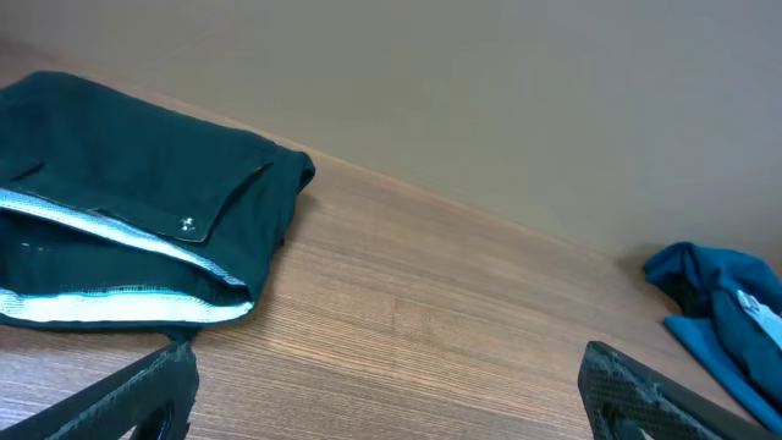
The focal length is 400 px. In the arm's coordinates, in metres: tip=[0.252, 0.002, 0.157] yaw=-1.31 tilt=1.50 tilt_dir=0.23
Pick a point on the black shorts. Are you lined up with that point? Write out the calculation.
Black shorts: pixel (110, 159)
Going straight down, the gripper lands: below the image
Offset right in the image ≈ -0.195 m
Offset up in the image ≈ 0.235 m
Image right, in the arm's axes = (cos(yaw), sin(yaw)) = (cos(-1.31), sin(-1.31)) = (0.258, -0.966)
Image up, in the arm's axes = (-sin(yaw), cos(yaw)) = (0.966, 0.258)
Move = offset right × image right + offset up × image up = -0.195 × (0.258, -0.966) + 0.235 × (0.966, 0.258) = (0.177, 0.249) m
Goal = tip + move = (0.252, 0.002) + (0.177, 0.249) = (0.429, 0.251) m
Distance to move = √(0.177² + 0.249²) = 0.305 m
Lined up (within 0.02 m)? 0.305 ≥ 0.02, so no
